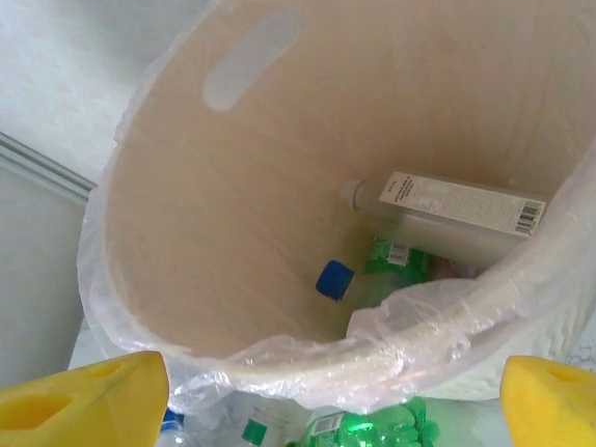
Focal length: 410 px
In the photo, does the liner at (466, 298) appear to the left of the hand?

no

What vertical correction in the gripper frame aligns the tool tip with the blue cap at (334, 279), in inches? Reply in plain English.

In the end effector's frame, the vertical correction needed to align with the blue cap at (334, 279) is 5.4 in down.

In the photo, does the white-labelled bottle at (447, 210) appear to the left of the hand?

no

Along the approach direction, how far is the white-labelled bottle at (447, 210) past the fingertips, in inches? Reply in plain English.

In the pointing direction, the distance still to close between the jaws and the white-labelled bottle at (447, 210) is 8.9 in.

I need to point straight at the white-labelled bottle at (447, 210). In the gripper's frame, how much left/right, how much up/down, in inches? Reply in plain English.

The in-plane displacement from the gripper axis to the white-labelled bottle at (447, 210) amounts to 3.4 in to the right and 2.2 in down.

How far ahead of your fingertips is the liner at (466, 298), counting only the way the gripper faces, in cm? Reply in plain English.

The along-axis distance from the fingertips to the liner at (466, 298) works out to 1.8 cm.

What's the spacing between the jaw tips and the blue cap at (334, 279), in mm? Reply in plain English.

Distance from the claw tips to the blue cap at (334, 279) is estimated at 287 mm.

